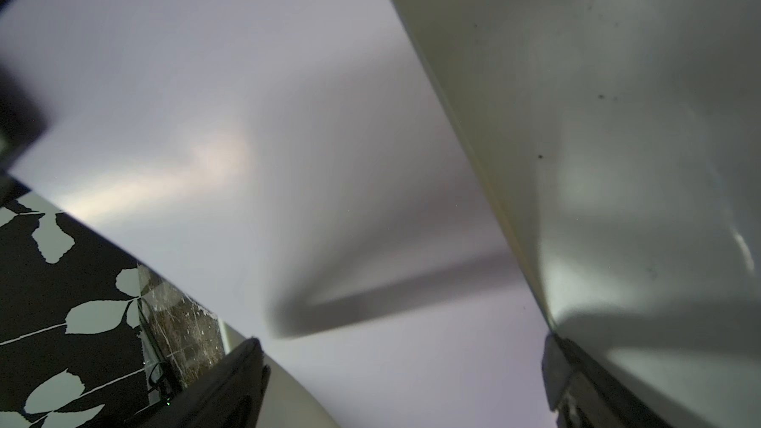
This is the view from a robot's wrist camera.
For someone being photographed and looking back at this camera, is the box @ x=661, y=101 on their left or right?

Left

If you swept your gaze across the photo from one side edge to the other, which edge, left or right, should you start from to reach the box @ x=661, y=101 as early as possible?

Right

